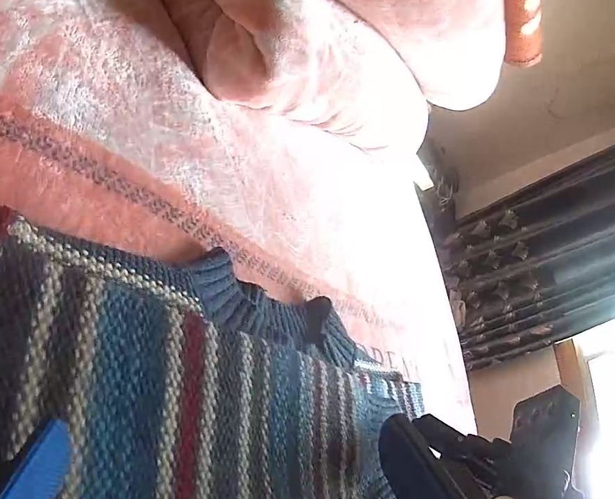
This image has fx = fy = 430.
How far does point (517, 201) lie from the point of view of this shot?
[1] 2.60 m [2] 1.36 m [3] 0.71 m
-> [1]
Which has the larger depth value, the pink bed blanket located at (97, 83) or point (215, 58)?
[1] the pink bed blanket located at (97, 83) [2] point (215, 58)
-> [2]
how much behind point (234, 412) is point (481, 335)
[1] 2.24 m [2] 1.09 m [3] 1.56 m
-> [1]
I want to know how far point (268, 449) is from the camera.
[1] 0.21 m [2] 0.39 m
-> [1]
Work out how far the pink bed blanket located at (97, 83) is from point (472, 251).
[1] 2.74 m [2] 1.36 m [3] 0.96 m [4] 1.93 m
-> [1]
